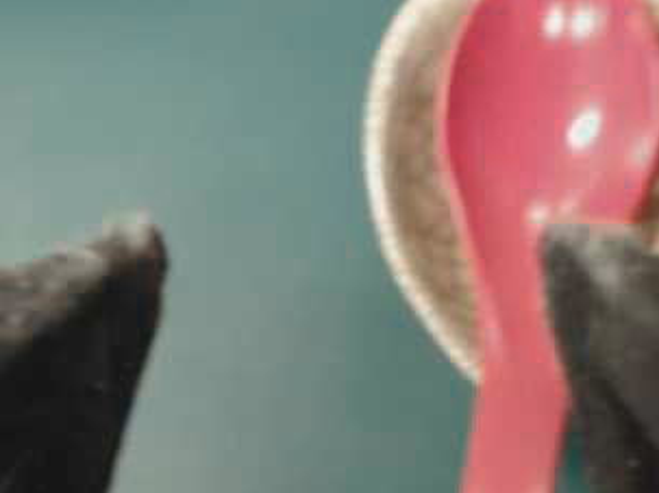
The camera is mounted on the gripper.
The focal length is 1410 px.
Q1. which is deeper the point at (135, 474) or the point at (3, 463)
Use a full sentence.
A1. Comparing the point at (135, 474) with the point at (3, 463), the object at greater depth is the point at (135, 474).

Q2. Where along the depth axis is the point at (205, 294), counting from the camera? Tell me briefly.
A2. The point at (205, 294) lies at roughly 0.284m from the camera.

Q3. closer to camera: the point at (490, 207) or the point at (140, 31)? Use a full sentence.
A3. Looking at the point at (490, 207) and the point at (140, 31), the camera sits closer to the point at (490, 207).

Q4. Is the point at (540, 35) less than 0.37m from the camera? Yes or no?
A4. yes

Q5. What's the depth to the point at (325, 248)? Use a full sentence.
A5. The image puts the point at (325, 248) at a depth of 0.282m.

